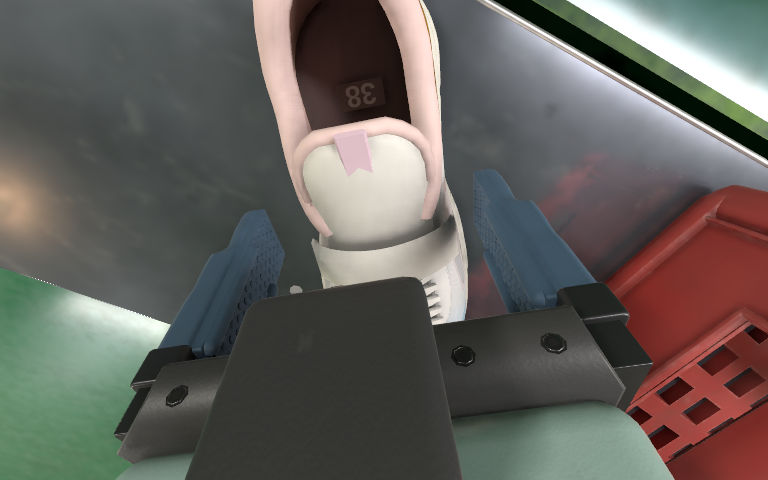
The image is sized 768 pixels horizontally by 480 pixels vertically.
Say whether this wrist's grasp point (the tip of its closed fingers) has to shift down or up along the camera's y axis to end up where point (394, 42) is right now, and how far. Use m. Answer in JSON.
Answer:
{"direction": "up", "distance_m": 0.092}

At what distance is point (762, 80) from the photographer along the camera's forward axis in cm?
22.5

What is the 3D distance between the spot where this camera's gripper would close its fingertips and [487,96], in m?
0.124

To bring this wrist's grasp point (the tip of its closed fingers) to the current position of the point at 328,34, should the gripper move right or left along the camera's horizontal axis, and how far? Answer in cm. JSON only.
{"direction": "left", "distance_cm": 2.3}

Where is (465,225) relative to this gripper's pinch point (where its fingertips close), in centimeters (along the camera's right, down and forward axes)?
(6.7, 0.1, 9.2)

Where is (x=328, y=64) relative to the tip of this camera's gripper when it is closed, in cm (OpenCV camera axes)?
(-2.4, -8.3, 2.2)

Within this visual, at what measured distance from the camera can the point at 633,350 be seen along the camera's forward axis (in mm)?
72

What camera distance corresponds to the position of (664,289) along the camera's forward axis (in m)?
0.223

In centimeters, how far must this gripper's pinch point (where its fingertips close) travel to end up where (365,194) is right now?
4.0

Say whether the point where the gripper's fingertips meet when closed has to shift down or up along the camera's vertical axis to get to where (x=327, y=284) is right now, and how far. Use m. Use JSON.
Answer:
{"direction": "down", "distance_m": 0.039}

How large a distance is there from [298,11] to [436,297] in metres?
0.158

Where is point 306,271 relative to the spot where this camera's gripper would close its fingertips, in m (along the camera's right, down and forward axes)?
(-0.056, 0.037, 0.106)

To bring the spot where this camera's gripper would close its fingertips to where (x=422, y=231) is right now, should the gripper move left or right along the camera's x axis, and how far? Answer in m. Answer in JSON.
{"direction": "right", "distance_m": 0.022}

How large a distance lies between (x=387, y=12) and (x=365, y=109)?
0.245ft

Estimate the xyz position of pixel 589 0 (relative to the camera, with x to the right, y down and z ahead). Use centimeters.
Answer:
(12.9, -15.0, 20.8)

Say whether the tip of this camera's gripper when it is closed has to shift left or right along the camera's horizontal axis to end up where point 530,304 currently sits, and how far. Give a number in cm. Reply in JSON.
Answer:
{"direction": "right", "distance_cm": 4.9}

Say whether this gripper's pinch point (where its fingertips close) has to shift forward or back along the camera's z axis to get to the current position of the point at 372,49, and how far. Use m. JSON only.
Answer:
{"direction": "forward", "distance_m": 0.019}

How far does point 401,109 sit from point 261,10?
0.095 meters

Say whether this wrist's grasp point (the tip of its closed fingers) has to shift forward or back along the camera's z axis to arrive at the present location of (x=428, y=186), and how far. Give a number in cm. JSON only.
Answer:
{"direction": "back", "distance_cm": 2.5}

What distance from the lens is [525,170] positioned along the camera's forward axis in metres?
0.234
